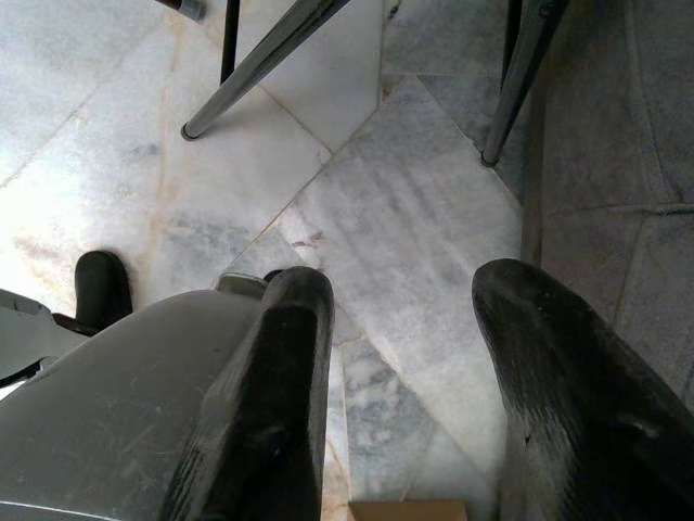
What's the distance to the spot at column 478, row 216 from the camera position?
65.4 centimetres
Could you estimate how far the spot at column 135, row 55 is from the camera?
60.2 centimetres
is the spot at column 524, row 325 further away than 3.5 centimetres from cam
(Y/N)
Y
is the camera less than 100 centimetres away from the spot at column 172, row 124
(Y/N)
Y
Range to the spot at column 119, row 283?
62.3 centimetres
